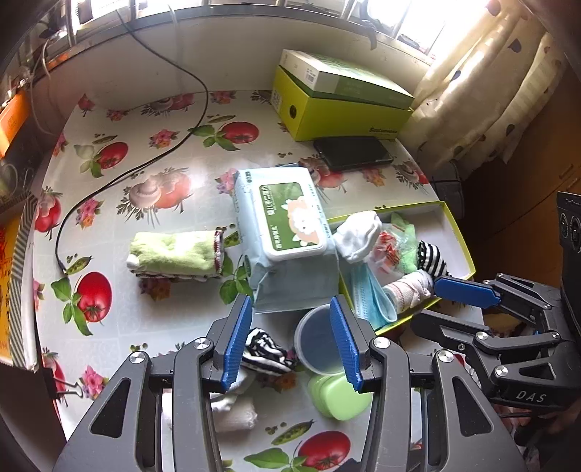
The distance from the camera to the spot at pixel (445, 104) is 340 millimeters.
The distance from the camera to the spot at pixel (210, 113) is 371 millimeters.
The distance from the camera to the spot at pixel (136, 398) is 45 millimeters.
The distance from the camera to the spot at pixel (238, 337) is 89 millimeters.
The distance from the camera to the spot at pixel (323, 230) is 233 millimeters.
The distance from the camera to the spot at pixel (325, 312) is 202 millimeters.
